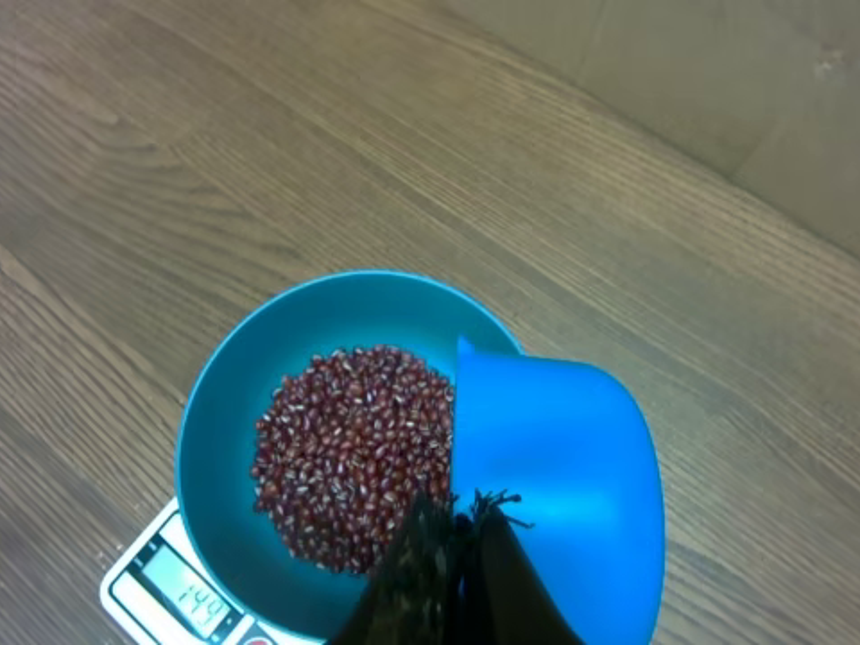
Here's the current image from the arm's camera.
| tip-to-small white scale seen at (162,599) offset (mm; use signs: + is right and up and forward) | (-165, -193, 145) |
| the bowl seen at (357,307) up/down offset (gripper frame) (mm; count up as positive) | -52 |
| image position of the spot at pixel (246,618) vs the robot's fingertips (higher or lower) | lower |
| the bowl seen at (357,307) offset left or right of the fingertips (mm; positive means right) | -61 |
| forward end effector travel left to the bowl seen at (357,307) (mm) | 213 |
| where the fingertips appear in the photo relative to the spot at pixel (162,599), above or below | above |
